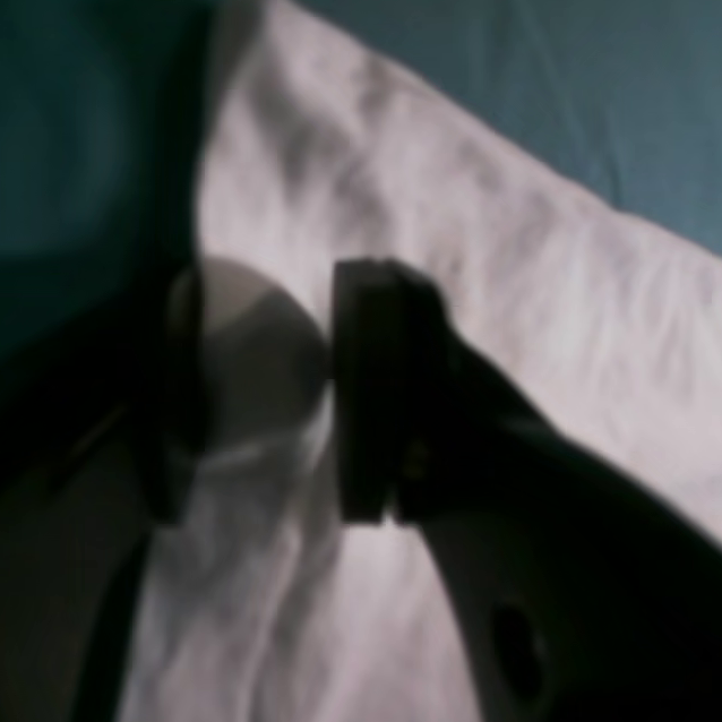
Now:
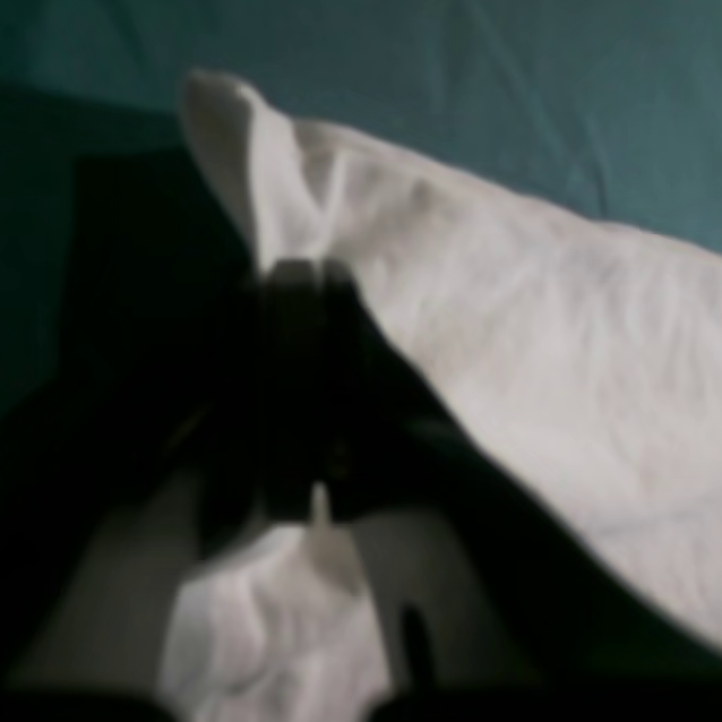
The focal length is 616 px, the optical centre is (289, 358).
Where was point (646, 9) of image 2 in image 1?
[666, 14]
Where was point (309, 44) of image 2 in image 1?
[370, 17]
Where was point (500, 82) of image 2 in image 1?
[535, 70]
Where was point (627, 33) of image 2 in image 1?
[648, 35]
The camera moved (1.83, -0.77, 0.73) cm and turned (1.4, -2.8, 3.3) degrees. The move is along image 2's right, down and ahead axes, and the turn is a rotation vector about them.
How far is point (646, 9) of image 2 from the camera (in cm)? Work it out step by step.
Match in image 1: (666, 14)
Lens distortion: small
Without the rotation = (666, 14) rotated by (-1.4, 2.8, -3.3) degrees = (682, 1)
Disparity in x = 682 - 646 = 36 px
Pixels from centre = 682 - 289 = 393 px
Depth = (focal length × move right - pixels from centre × move ahead) / disparity = (616 × 1.83 - 393 × 0.73) / 36 = (1127.28 - 286.89) / 36 = 840.39 / 36 = 23.3 cm
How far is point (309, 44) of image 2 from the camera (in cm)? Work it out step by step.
Match in image 1: (370, 17)
Lens distortion: small
Without the rotation = (370, 17) rotated by (-1.4, 2.8, -3.3) degrees = (380, 29)
Disparity in x = 380 - 309 = 71 px
Pixels from centre = 380 - 289 = 91 px
Depth = (focal length × move right - pixels from centre × move ahead) / disparity = (616 × 1.83 - 91 × 0.73) / 71 = (1127.28 - 66.43) / 71 = 1060.85 / 71 = 14.9 cm
